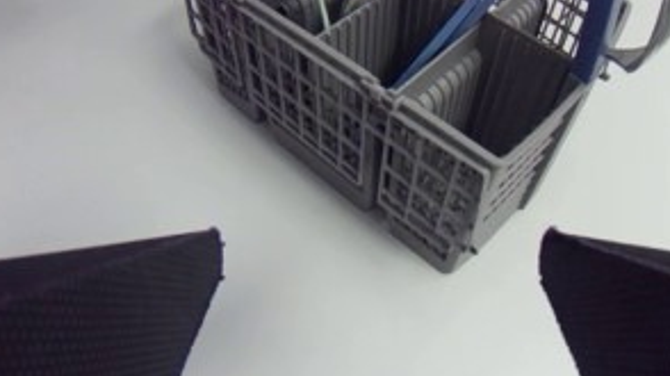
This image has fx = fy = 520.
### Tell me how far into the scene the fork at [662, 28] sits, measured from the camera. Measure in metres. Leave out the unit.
0.158

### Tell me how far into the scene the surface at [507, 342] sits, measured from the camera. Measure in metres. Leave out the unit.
0.264

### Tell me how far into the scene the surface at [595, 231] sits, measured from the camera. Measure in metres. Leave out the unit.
0.297

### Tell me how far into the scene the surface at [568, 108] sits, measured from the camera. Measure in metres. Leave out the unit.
0.201

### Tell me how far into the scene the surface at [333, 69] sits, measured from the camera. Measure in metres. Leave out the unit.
0.219

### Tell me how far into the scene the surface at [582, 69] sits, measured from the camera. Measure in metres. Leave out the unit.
0.202

